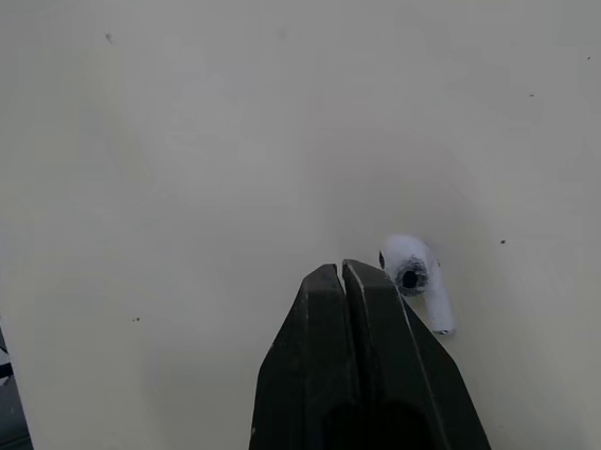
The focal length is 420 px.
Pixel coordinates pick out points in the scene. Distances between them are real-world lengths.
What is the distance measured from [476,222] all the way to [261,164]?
61 mm

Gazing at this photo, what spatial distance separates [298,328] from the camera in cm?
7.0

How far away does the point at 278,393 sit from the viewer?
0.199ft

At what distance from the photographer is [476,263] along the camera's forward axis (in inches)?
4.32

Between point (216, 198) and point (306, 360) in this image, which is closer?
point (306, 360)

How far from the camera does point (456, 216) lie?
0.369 feet

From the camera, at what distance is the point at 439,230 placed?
0.367ft

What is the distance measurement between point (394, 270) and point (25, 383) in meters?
0.102

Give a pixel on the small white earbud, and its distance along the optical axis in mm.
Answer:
[419,279], 106 mm

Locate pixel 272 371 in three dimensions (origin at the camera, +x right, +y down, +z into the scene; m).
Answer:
(-0.004, 0.023, 0.064)

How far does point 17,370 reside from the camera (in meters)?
0.110

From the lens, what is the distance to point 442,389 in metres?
0.060

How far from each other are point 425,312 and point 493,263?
0.076 feet

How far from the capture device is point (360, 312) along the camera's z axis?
2.84 inches

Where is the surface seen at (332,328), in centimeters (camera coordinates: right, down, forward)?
(0.5, 1.7, 6.9)

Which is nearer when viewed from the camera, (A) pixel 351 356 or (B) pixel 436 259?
(A) pixel 351 356
